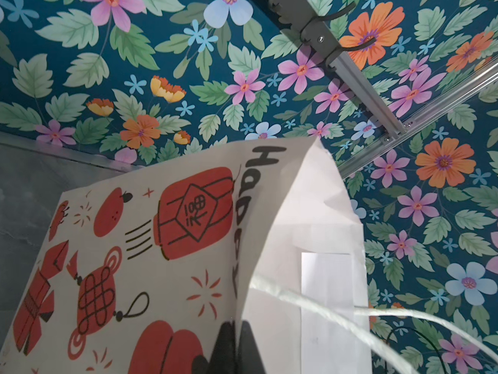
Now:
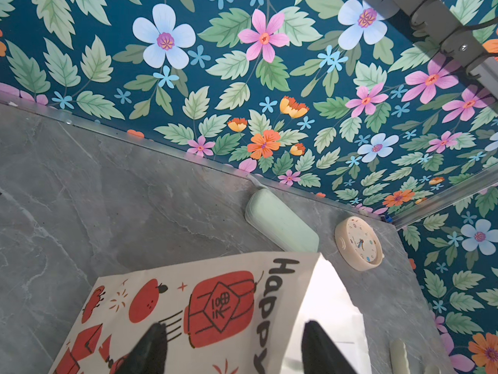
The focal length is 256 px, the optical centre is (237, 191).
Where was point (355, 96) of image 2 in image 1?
[232, 81]
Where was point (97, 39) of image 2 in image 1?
out of view
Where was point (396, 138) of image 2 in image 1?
[278, 127]
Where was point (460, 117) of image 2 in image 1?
[329, 109]
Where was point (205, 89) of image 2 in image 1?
[42, 58]
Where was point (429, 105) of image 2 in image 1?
[303, 96]
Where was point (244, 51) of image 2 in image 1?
[87, 12]
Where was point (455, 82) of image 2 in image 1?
[321, 74]
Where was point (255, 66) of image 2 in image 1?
[107, 34]
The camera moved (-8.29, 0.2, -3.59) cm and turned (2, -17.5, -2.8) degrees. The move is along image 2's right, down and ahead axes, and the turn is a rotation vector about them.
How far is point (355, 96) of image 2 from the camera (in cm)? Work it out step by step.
In image 1: (232, 81)
Lens distortion: small, but non-square pixels can throw off triangulation
Depth by eye ≈ 48.2 cm
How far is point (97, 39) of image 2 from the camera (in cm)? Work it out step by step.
In image 1: out of view, so can't triangulate
Depth by eye ≈ 37.0 cm
